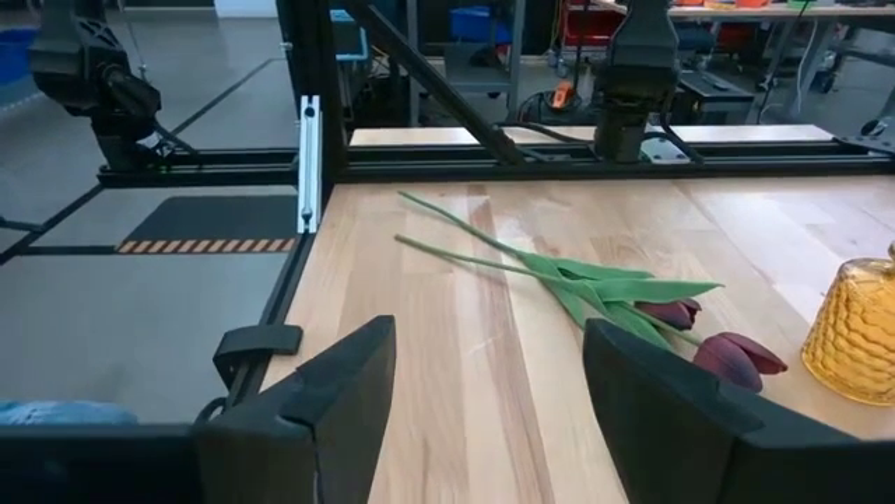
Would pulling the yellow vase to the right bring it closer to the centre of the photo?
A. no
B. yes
A
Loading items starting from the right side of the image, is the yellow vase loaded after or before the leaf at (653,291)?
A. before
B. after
A
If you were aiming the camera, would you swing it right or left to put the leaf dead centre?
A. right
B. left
A
